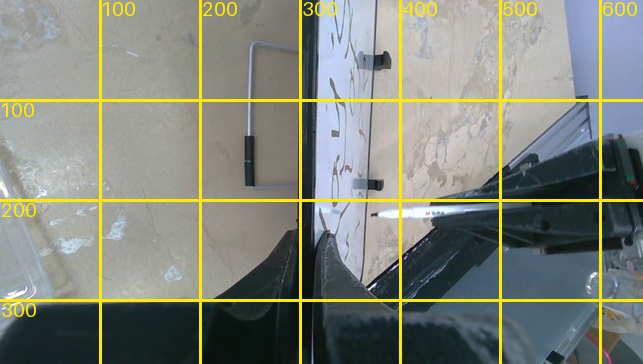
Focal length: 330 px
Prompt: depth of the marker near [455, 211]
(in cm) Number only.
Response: 26.6

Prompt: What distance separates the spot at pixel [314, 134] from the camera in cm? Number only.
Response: 11.3

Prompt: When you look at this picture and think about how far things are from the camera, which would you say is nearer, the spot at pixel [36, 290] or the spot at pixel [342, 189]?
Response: spot at pixel [342, 189]

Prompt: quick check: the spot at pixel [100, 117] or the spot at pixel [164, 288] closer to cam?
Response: spot at pixel [100, 117]

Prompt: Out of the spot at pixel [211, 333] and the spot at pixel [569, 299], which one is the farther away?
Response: spot at pixel [569, 299]

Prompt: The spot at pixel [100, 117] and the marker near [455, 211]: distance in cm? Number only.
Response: 31.4

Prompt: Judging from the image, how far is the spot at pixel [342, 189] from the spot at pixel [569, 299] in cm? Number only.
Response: 86.9

